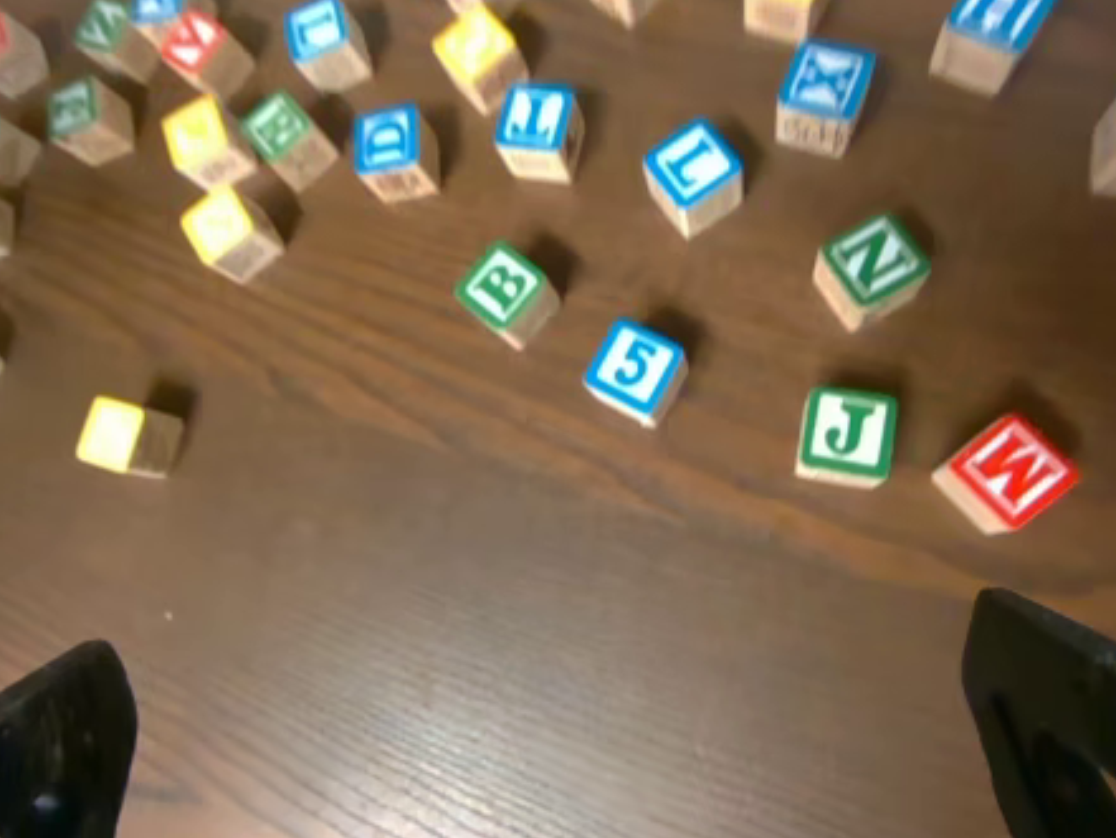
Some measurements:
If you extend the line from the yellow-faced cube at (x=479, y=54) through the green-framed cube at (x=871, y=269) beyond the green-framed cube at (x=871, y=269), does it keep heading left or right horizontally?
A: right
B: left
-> A
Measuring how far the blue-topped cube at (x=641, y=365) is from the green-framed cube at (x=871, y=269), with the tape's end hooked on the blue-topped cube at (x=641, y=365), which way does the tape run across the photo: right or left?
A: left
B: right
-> B
